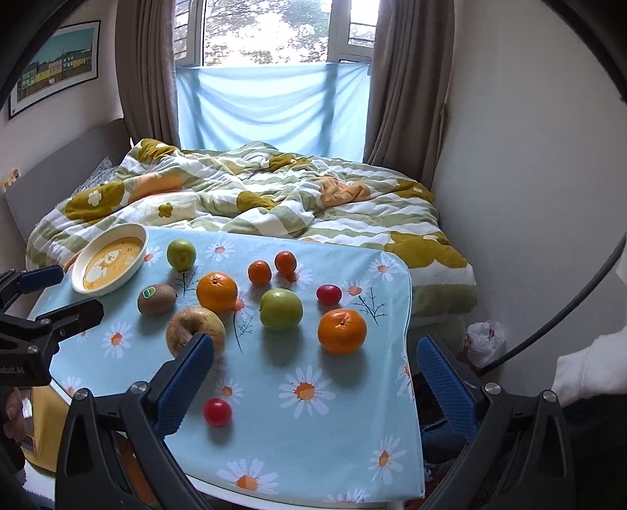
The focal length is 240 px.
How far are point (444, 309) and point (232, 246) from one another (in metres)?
0.486

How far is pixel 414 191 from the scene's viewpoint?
1007 millimetres

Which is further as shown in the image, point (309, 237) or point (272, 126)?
point (272, 126)

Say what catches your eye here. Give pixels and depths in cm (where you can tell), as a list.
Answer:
- orange [342,332]: 26.2 cm
- wall [529,196]
- white plastic bag [484,342]: 56.9 cm
- cloth [321,439]: 20.7 cm

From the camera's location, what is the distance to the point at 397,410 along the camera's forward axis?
0.217 meters

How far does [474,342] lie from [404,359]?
1.794 feet

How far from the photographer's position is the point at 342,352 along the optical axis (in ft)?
0.867

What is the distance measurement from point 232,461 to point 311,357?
0.521 feet

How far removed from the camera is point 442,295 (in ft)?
1.649

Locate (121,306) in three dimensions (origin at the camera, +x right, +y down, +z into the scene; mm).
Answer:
(-317, 63, 299)

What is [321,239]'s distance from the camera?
0.710m

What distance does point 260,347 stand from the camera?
28.5 centimetres

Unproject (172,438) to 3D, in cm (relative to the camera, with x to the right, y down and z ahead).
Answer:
(-15.7, 18.9, 18.3)

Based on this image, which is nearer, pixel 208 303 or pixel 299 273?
pixel 208 303

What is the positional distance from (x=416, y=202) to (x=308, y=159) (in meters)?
0.604

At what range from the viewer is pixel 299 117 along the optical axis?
4.336ft

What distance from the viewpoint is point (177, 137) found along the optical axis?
1.280 meters

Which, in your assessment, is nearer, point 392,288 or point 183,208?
point 392,288
